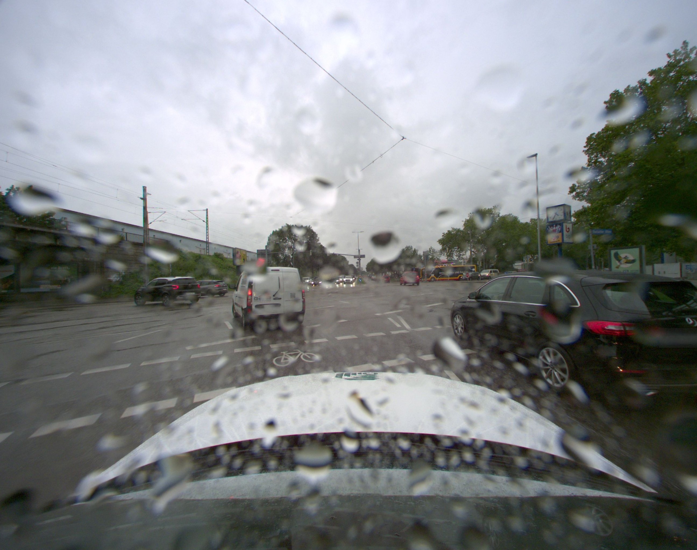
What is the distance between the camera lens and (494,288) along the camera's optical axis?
4897mm

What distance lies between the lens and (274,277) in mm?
7068

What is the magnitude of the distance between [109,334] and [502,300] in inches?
399

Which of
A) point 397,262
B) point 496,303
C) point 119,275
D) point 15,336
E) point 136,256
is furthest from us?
point 397,262

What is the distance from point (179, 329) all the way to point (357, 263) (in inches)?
1622

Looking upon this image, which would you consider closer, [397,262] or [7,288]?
[7,288]

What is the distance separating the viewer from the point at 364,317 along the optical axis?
9.00m

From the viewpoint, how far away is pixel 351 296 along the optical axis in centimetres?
1665

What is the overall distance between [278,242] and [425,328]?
177 ft

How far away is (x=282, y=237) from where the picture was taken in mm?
54776

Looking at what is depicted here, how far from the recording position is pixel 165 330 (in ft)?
25.7

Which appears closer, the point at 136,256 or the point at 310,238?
the point at 136,256

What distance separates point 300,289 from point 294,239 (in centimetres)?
4917

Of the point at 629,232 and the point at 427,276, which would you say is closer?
the point at 629,232

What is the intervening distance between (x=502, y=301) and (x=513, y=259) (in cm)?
7789

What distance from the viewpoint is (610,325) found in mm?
2654

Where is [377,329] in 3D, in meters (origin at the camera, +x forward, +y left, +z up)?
(7.23, -0.67, -1.52)

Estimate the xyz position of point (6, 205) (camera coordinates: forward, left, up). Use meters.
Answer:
(34.45, 45.84, 8.90)

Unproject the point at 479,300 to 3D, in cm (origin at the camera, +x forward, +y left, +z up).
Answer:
(521, -251, -53)

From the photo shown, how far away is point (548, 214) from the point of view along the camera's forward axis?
16.8m

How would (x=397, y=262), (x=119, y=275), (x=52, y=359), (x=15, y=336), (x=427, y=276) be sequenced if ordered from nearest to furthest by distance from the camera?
(x=52, y=359), (x=15, y=336), (x=119, y=275), (x=427, y=276), (x=397, y=262)

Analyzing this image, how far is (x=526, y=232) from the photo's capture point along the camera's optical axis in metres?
64.4

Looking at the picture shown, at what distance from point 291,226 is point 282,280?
5070cm
